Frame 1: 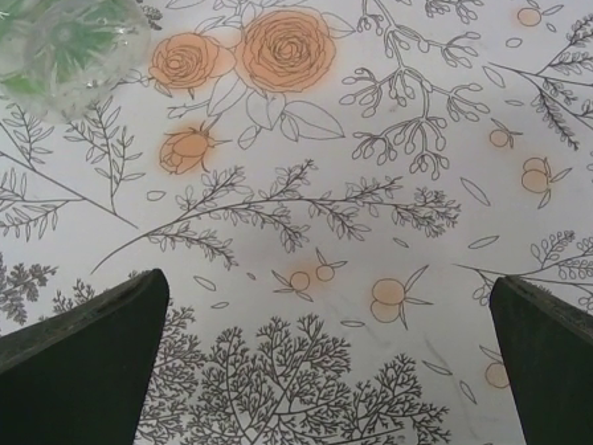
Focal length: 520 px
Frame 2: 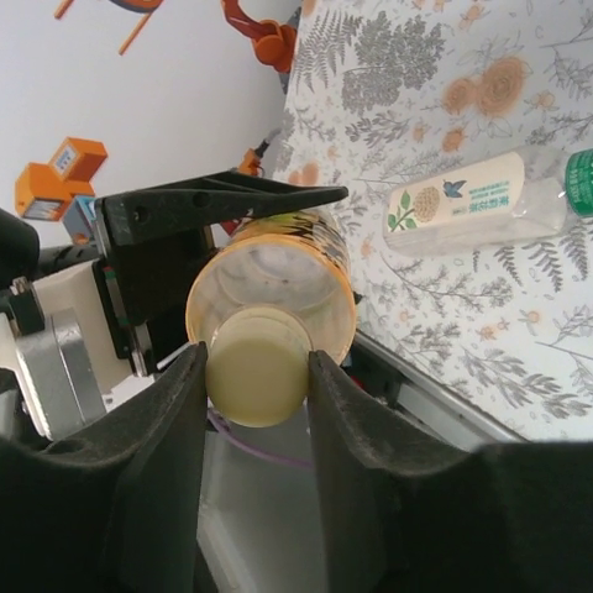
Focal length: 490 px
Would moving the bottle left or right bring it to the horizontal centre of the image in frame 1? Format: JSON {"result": "right"}
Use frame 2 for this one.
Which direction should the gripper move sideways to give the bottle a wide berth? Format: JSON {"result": "left"}
